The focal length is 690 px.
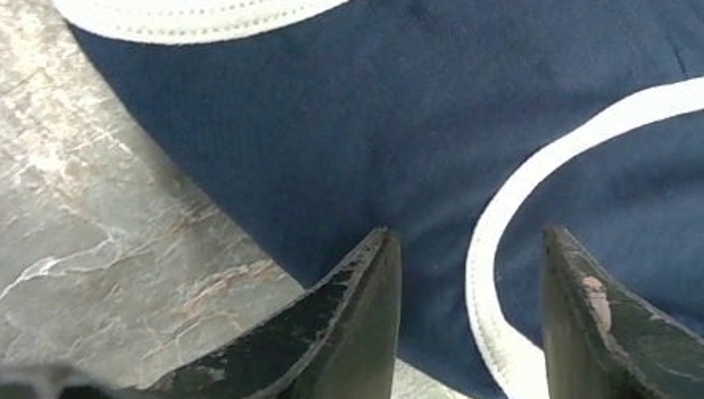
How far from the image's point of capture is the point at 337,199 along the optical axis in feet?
0.488

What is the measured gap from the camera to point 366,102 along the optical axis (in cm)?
14.4

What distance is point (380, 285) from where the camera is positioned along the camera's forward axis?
0.122 meters

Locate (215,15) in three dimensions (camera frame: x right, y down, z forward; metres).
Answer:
(-0.024, -0.033, 0.128)

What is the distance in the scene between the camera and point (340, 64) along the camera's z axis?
141mm

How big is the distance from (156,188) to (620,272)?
11.4 cm

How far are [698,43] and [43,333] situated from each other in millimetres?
157

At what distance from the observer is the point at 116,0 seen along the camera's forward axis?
12.5cm

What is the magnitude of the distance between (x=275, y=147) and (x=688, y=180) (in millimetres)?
105

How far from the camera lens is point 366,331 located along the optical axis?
10.6 centimetres

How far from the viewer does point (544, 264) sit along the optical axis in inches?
5.12

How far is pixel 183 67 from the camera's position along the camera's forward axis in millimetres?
134

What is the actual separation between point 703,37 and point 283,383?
135mm

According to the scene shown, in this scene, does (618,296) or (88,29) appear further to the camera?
(88,29)

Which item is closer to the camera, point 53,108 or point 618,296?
point 618,296

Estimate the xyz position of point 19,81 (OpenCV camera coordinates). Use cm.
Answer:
(-5.8, -2.1, 13.3)

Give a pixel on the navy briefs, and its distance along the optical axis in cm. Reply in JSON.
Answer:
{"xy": [587, 13], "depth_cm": 14.7}
